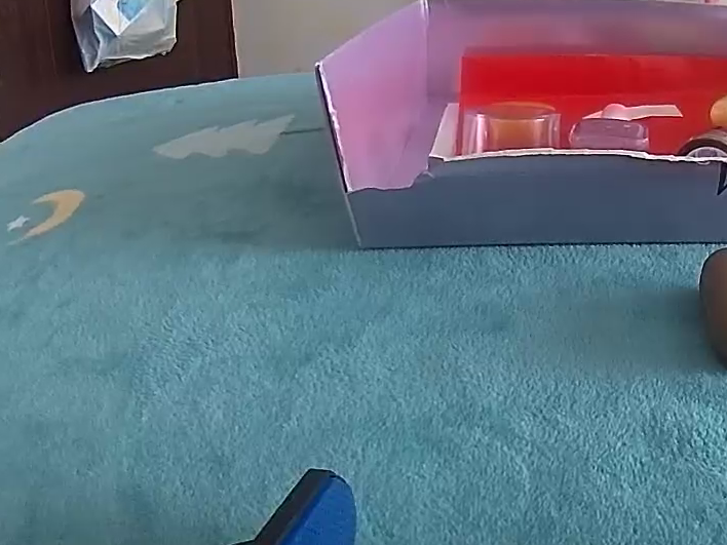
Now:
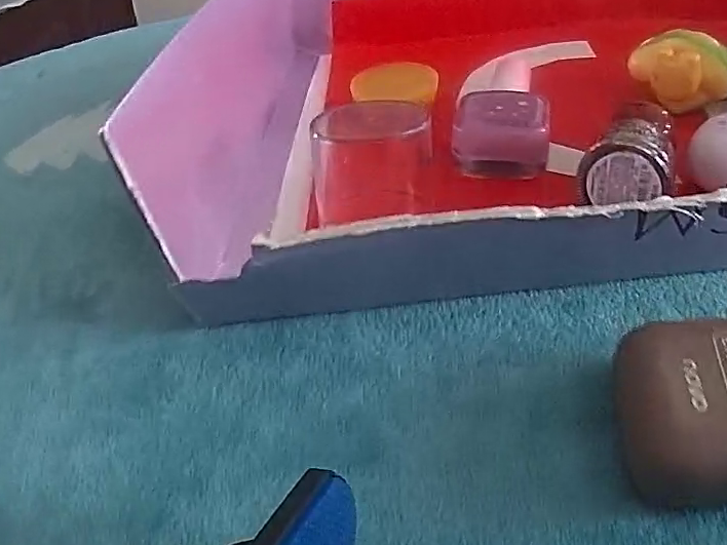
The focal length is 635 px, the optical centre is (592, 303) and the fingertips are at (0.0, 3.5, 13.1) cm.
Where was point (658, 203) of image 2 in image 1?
out of view
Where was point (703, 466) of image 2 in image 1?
out of view
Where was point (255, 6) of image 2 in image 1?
[406, 45]
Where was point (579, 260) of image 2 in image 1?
[674, 215]
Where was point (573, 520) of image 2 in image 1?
[668, 373]
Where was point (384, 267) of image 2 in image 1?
[525, 197]
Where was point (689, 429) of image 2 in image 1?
out of view
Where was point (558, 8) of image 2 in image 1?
[651, 77]
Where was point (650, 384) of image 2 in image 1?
out of view
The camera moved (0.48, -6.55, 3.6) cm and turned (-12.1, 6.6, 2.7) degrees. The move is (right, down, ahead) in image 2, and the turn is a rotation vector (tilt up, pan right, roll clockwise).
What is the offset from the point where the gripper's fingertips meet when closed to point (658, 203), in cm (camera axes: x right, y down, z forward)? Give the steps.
Same point in image 1: out of view, so can't triangulate
Depth: about 15.3 cm
Right of the camera = (x - centre x) * depth / focal length = (658 - 592) * 15.3 / 635 = 1.6 cm
Down from the camera = (y - centre y) * depth / focal length = (203 - 303) * 15.3 / 635 = -2.4 cm
From the fingertips = (right, down, depth) - fingertips = (1.6, -2.4, 15.3) - (0.0, 3.5, 13.1) = (1.6, -5.9, 2.2) cm
If I closed now, would that point be between the fingertips? no
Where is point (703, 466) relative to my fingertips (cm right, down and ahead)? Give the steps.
Same point in image 1: out of view, so can't triangulate
Depth: about 13.0 cm
Right of the camera: about 2.4 cm
Down from the camera: about 3.5 cm
From the fingertips = (right, down, depth) - fingertips = (2.4, 3.5, 13.0) - (0.0, 3.5, 13.1) = (2.4, 0.0, -0.1) cm
If I closed now, would that point be between the fingertips? maybe
